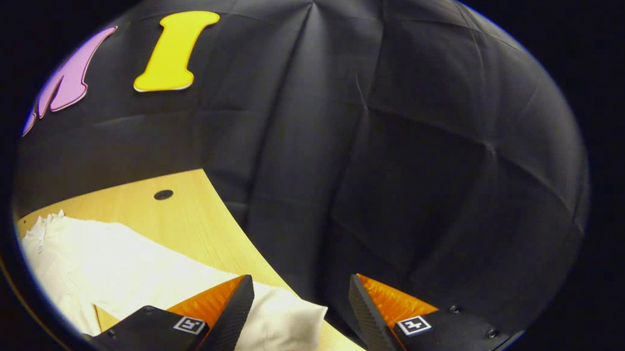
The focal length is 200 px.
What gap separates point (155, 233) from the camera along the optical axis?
0.234m

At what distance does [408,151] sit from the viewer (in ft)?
1.368

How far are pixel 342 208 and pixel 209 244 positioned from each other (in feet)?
1.305

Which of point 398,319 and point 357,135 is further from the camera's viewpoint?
point 357,135

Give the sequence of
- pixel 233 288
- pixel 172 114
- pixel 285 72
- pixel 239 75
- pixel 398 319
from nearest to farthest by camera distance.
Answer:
1. pixel 398 319
2. pixel 233 288
3. pixel 172 114
4. pixel 239 75
5. pixel 285 72

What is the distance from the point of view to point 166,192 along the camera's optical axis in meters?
0.372

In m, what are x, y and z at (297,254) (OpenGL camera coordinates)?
(-0.051, -0.320, -0.645)

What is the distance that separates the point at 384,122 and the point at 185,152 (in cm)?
58.4

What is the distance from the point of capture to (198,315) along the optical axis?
0.061 metres

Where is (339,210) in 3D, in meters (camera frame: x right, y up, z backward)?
(0.083, -0.118, -0.569)

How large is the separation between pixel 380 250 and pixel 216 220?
0.413 m

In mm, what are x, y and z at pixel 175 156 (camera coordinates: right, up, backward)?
(-417, 80, -490)

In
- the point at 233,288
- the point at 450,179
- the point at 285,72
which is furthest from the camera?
the point at 285,72

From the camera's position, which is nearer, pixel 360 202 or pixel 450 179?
pixel 450 179

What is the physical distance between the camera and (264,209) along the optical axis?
62.9cm

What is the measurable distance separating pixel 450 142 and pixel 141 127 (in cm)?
75.6

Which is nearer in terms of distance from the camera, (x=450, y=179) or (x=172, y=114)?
(x=450, y=179)

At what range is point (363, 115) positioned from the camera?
1.655ft

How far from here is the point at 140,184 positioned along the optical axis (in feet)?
1.269

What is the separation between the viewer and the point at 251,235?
66.0cm

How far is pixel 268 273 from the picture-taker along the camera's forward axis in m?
0.224

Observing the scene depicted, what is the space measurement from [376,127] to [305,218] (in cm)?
38.4

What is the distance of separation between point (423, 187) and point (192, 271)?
0.466 meters
